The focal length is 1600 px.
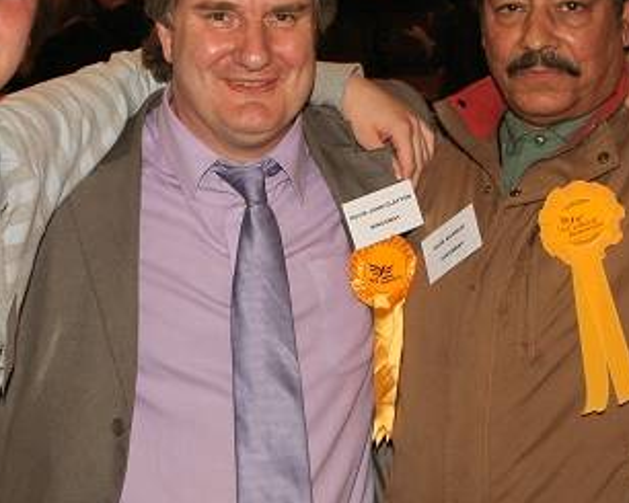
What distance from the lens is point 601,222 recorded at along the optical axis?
7.51ft

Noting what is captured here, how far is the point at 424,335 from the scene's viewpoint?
2.42 m

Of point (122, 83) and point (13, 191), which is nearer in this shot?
point (13, 191)

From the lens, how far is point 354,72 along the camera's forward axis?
8.96ft

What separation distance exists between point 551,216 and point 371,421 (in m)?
0.45

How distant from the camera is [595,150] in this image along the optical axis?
2356mm

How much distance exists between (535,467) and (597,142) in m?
0.48

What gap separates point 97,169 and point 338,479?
595 millimetres

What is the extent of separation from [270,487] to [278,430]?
84 mm

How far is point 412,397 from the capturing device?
7.96ft

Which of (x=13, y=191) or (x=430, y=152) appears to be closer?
(x=13, y=191)

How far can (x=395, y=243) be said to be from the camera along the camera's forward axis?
8.00 ft

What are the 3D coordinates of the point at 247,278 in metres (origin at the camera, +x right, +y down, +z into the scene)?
(-0.10, 0.04, 2.38)

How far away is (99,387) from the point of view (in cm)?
229

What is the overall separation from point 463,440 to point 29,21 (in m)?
0.86

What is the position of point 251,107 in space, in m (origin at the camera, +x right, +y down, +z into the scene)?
(-0.09, -0.21, 2.38)

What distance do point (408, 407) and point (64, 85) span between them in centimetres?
74

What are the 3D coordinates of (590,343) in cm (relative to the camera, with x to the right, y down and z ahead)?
(39, 13, 226)

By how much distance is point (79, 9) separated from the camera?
36.3 feet

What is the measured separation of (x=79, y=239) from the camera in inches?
92.1
